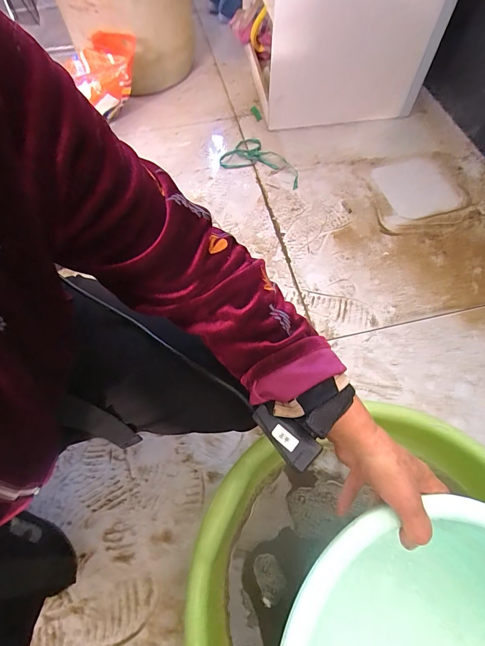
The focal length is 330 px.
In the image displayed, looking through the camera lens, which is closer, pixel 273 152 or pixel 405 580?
pixel 405 580

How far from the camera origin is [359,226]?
2.731ft

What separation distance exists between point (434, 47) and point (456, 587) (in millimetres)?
1115

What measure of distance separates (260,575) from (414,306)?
591 mm

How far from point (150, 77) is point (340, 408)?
127.9 cm

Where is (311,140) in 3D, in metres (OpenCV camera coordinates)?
(0.220, -0.587, 1.052)

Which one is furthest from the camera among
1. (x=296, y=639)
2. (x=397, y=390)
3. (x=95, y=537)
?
(x=397, y=390)

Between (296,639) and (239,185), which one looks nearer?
(296,639)

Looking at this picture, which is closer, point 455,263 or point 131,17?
point 455,263

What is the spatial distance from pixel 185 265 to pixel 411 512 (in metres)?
0.268

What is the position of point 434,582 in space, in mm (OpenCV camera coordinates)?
(220, 298, 377)

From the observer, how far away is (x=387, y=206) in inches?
34.11

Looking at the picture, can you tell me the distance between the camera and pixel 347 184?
0.902m

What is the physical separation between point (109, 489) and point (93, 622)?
0.175 meters

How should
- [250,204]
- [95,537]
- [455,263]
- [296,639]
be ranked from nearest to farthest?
[296,639] → [95,537] → [455,263] → [250,204]

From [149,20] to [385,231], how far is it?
0.913m

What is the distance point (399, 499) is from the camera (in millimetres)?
270

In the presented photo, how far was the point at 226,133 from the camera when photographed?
1.037 meters

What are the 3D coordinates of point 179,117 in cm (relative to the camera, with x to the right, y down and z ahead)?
(-22.6, -73.9, 117.8)

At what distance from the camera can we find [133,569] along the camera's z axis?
20.02 inches

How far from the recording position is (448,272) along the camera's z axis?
2.512 ft

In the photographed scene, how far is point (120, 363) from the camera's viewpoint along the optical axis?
0.365 metres

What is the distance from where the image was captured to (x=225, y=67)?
1.285 meters
